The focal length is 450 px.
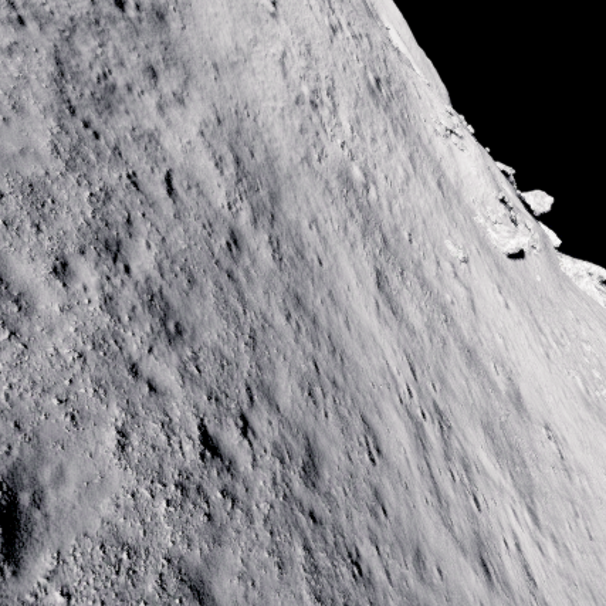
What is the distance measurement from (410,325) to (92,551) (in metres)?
15.7

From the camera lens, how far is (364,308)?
16.7 metres

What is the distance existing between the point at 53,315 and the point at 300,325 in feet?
21.5

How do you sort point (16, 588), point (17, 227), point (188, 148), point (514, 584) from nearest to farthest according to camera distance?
point (16, 588)
point (17, 227)
point (188, 148)
point (514, 584)

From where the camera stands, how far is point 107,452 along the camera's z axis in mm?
6527

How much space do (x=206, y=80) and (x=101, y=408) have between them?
12251mm

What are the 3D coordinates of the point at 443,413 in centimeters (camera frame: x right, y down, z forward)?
(558, 437, 1712)

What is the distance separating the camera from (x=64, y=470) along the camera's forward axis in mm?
5982

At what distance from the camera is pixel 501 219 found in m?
38.8

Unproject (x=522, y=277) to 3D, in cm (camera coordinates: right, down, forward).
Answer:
(1897, -216, 3733)

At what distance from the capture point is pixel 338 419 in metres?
11.5

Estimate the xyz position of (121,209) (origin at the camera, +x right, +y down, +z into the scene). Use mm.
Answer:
(-3503, -1806, 9541)

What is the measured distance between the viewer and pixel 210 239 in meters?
11.4

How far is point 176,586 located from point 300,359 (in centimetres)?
622

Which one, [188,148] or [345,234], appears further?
[345,234]

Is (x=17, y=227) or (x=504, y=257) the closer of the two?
(x=17, y=227)

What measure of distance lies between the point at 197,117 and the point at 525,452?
1963cm

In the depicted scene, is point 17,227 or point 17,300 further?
point 17,227

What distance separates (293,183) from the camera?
17.3 meters

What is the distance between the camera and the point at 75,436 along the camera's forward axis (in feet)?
20.8

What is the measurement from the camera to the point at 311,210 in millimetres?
17430

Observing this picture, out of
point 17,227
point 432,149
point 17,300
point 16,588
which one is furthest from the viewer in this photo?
point 432,149

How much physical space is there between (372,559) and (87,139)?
417 inches
